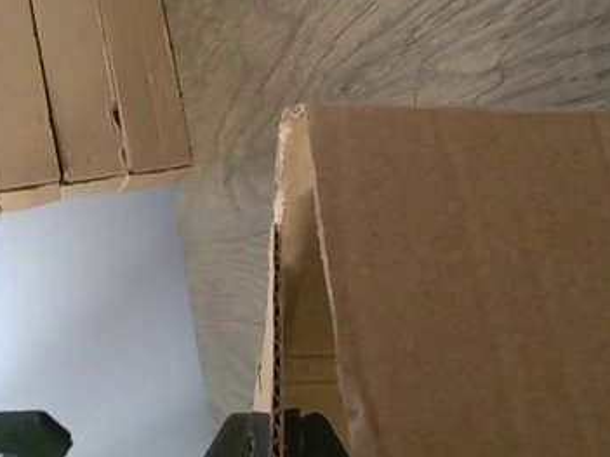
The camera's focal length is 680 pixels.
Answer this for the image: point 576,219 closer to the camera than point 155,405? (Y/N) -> Y.
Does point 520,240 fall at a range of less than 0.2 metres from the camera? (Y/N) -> Y.
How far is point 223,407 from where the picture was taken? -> Around 0.60 metres.
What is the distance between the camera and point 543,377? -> Around 0.08 metres.
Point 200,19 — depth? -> Around 0.46 metres.
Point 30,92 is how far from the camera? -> Around 0.52 metres.
